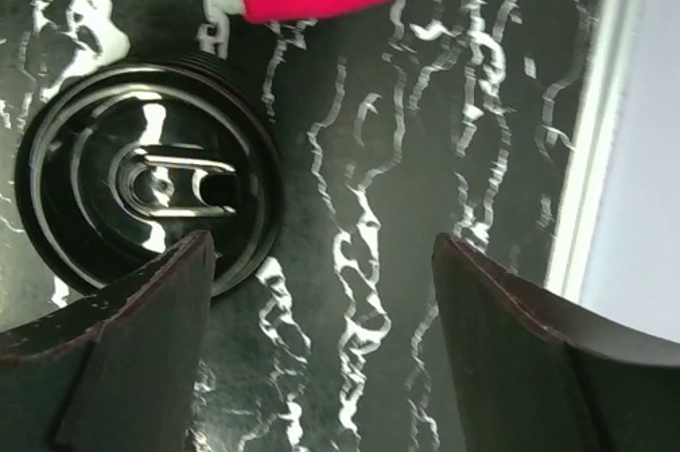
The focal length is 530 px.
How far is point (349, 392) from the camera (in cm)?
31.9
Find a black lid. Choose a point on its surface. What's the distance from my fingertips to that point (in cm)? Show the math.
Where the fingertips would meet: at (322, 245), depth ≈ 14.9 cm
Black lid: at (148, 154), depth ≈ 18.9 cm
Ahead = object depth - fingertip depth = 18.9 - 14.9 = 4.0 cm
Right of the fingertips ≈ -6.3 cm
Down from the fingertips ≈ -2.7 cm
Total distance = √(ahead² + right² + down²) = √(4.0² + (-6.3)² + (-2.7)²) = 7.9 cm
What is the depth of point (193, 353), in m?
0.12
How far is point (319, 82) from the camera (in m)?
0.27
